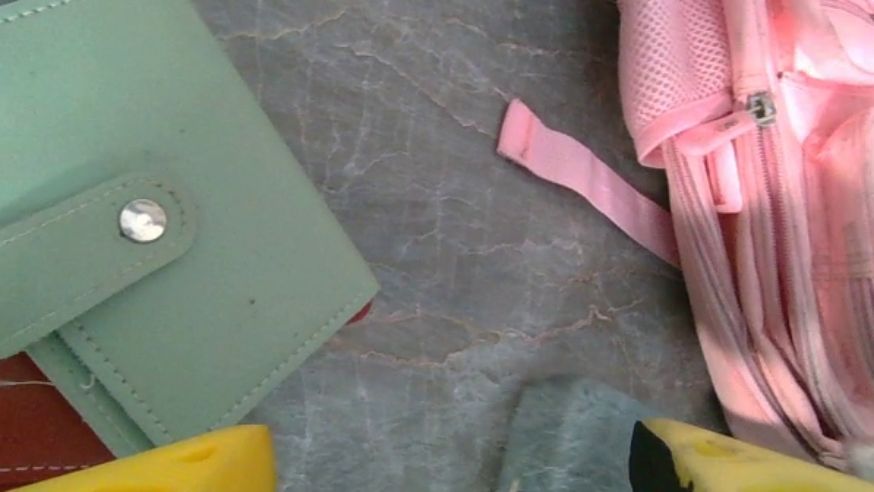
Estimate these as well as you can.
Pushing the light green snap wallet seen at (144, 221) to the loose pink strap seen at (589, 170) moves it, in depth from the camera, farther
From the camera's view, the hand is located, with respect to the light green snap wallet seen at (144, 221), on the right.
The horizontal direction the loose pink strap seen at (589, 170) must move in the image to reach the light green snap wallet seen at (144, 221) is left.
